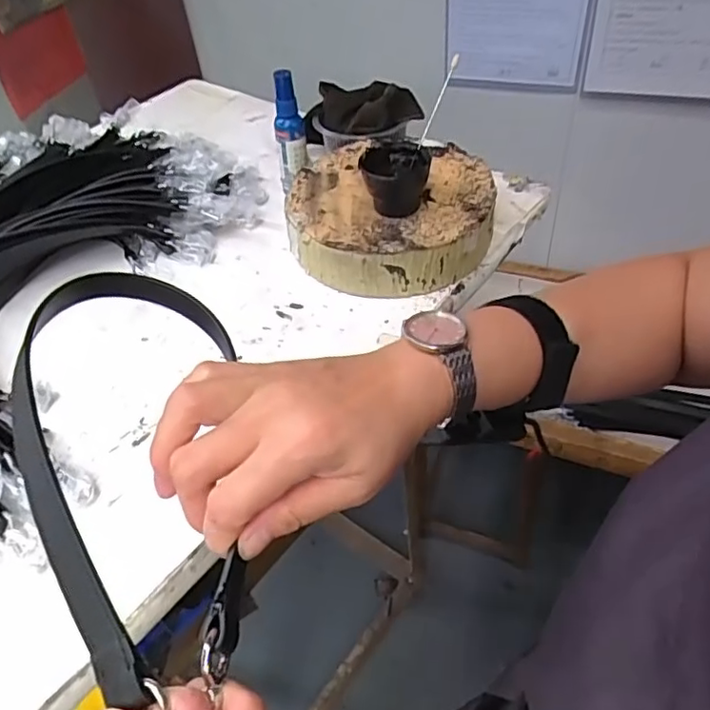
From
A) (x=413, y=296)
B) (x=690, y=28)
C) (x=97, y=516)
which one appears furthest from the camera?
(x=690, y=28)

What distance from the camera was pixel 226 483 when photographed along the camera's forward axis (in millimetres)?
239

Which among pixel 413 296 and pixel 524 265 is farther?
pixel 524 265

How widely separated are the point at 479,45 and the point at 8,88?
2.533 feet

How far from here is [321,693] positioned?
1132 mm

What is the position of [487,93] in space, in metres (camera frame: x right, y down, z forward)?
(0.214, -0.420, 0.966)

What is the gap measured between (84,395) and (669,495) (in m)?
0.444

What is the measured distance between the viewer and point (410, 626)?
1.209 m

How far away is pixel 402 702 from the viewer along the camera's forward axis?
1.142 metres

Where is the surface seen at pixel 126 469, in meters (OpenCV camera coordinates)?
(-0.172, 0.086, 0.450)

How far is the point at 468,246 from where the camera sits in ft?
1.741

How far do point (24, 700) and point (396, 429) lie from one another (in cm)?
27.9

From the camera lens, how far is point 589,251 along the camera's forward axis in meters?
1.072

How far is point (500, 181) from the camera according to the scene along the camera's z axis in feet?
2.122

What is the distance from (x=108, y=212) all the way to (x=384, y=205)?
0.913ft

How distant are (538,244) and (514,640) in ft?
2.564

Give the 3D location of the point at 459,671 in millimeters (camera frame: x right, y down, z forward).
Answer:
(202, 614, 1166)

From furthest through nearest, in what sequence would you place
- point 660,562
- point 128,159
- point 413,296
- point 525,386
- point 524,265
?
1. point 524,265
2. point 128,159
3. point 413,296
4. point 525,386
5. point 660,562

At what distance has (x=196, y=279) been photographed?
58.7 cm

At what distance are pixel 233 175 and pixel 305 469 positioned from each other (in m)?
0.506

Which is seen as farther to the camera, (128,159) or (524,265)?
(524,265)

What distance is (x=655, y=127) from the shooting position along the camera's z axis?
2.904 ft
